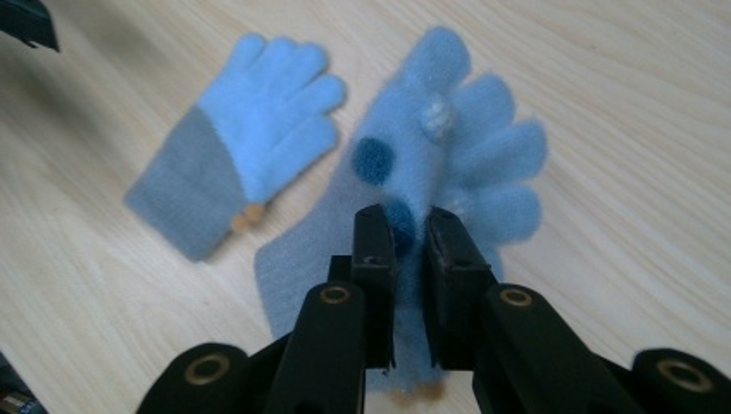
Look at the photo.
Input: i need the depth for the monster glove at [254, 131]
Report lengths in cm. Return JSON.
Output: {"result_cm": 20.7}
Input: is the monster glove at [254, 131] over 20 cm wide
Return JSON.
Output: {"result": false}
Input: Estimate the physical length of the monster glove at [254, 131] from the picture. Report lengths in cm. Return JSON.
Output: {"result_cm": 13.6}
